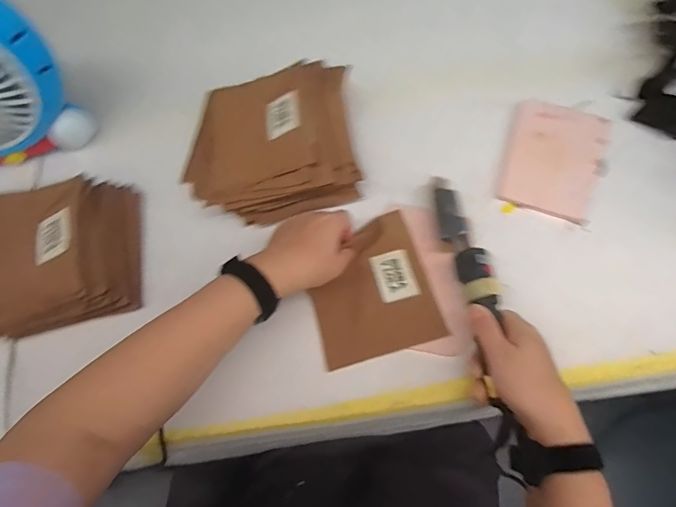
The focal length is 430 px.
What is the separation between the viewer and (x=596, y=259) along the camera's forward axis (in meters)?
0.509

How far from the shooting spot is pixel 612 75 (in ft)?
2.340

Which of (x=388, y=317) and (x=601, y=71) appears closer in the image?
(x=388, y=317)

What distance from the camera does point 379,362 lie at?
0.472 m

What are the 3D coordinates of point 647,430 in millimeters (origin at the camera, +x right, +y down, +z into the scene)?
(855, 492, 1212)

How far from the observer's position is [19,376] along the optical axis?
1.589 feet

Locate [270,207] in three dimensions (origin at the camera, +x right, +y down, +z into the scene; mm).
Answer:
(-83, -56, 520)

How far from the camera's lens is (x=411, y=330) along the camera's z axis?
0.476 m

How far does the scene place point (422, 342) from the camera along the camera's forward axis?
1.543 ft

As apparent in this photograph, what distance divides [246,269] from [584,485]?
0.329 m

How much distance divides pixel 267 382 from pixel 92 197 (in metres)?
0.314

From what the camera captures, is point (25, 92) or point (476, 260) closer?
point (476, 260)

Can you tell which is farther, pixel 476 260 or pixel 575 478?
pixel 476 260

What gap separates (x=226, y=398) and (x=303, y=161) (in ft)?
0.921

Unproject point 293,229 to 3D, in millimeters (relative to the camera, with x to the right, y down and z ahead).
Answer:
(-47, -25, 448)

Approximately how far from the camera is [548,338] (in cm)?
48.1

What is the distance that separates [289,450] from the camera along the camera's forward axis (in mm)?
516

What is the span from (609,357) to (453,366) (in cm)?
16.6

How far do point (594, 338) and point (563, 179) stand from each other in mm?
207

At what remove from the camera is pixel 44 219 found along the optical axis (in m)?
0.504

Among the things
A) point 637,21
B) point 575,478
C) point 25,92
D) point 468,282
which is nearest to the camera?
point 575,478

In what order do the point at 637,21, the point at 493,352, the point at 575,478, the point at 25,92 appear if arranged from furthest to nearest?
the point at 637,21 > the point at 25,92 > the point at 493,352 > the point at 575,478

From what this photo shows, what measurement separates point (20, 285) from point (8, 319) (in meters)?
0.040
